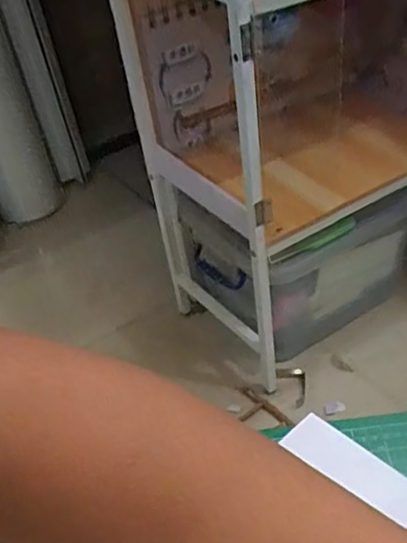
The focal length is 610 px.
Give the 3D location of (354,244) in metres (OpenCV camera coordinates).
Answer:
(0.293, -0.051, 1.163)

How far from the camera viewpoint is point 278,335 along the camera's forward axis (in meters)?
1.227

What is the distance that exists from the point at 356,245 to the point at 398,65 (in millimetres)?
336

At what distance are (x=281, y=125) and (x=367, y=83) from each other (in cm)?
18.5

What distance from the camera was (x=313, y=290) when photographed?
1.180 m

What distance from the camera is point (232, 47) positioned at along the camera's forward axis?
0.800 meters

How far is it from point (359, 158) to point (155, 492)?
39.41 inches

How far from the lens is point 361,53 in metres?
1.178

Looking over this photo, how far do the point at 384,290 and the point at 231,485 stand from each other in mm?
1153

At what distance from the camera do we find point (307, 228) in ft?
3.347

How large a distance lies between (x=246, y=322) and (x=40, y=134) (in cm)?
108.2

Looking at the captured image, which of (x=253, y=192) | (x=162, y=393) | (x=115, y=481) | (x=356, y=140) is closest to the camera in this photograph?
(x=115, y=481)

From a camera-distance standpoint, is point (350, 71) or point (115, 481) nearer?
point (115, 481)

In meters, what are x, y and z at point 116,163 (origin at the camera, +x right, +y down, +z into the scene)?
(-0.235, -0.292, 1.836)

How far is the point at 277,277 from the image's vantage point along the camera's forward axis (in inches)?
41.48

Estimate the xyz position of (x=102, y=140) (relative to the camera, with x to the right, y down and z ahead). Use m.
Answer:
(-0.278, -0.362, 1.888)

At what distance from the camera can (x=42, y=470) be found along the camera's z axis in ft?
0.731

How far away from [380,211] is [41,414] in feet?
3.254

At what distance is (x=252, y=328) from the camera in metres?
1.169

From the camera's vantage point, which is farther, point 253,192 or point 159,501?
point 253,192

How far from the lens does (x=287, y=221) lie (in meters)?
1.006

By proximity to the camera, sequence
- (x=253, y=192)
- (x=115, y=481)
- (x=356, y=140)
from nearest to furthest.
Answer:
(x=115, y=481)
(x=253, y=192)
(x=356, y=140)

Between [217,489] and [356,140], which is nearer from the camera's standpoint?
[217,489]
